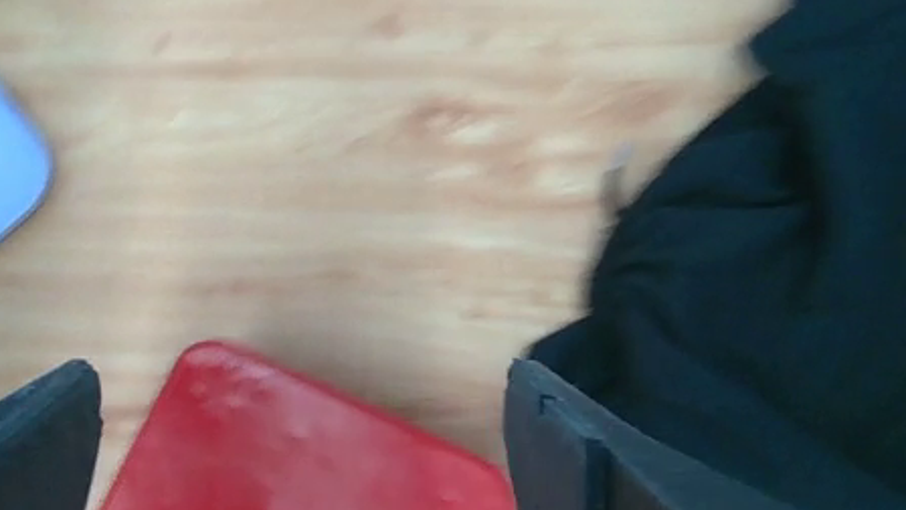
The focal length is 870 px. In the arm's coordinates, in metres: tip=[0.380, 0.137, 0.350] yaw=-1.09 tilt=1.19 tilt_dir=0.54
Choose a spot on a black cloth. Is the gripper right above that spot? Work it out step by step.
Black cloth: at (894, 320)
Going straight down, the gripper lands at: (407, 494)
Offset right in the image ≈ 0.233 m
Offset up in the image ≈ 0.078 m
Image right, in the arm's axes = (cos(yaw), sin(yaw)) = (cos(-1.09), sin(-1.09)) = (0.462, -0.887)
Image up, in the arm's axes = (-sin(yaw), cos(yaw)) = (0.887, 0.462)
Move = offset right × image right + offset up × image up = 0.233 × (0.462, -0.887) + 0.078 × (0.887, 0.462) = (0.177, -0.171) m
Target = tip + move = (0.380, 0.137) + (0.177, -0.171) = (0.557, -0.034) m
Distance to move = √(0.177² + (-0.171)²) = 0.246 m
Lined up (within 0.02 m)? 0.246 ≥ 0.02, so no
